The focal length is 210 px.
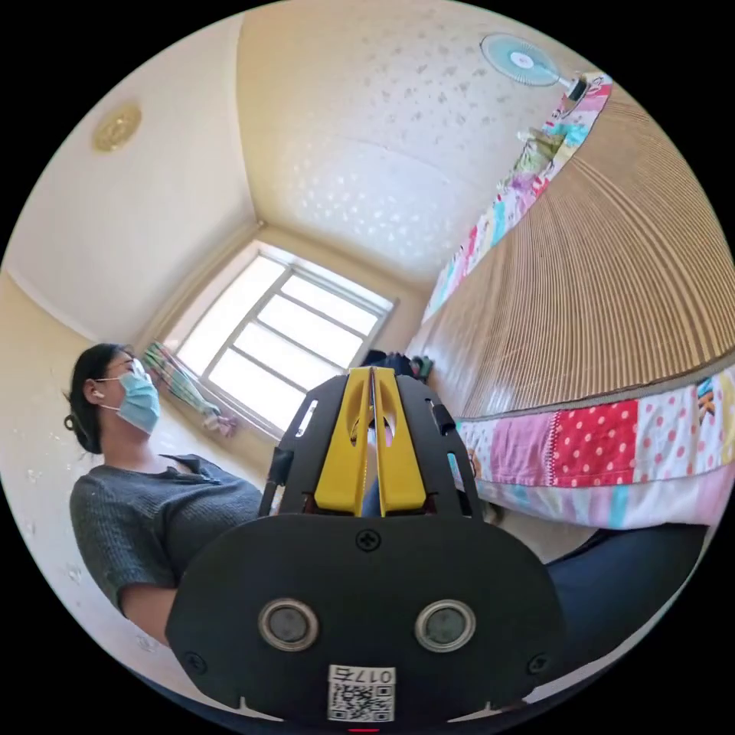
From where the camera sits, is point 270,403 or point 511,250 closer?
point 511,250

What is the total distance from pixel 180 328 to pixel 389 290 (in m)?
2.184

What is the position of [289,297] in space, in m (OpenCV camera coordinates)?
(-0.820, -0.815, 2.046)

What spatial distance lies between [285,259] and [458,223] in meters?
1.800

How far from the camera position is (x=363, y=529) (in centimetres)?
4.6

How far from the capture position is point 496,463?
9.26 inches

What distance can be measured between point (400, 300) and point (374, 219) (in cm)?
78.8

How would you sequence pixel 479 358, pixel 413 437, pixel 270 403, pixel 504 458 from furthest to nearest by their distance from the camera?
pixel 270 403 > pixel 479 358 > pixel 504 458 > pixel 413 437

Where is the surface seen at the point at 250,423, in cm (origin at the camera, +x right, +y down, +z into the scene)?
(-92.5, 37.4, 151.8)

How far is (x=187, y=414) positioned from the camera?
135.5cm

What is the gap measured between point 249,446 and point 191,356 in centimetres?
117.6

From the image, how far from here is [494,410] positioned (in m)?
0.282

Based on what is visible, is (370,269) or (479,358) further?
(370,269)

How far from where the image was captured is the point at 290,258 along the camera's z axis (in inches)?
80.08

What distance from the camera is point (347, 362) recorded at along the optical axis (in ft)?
6.417

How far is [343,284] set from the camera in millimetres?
2064

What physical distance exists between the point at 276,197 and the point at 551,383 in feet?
8.292

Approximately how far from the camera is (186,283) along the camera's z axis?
1.648 m

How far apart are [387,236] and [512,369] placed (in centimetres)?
175.2

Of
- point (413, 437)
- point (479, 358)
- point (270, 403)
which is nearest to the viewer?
point (413, 437)

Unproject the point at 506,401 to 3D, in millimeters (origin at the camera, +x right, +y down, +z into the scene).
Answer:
(197, 36, 266)

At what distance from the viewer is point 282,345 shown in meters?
1.916
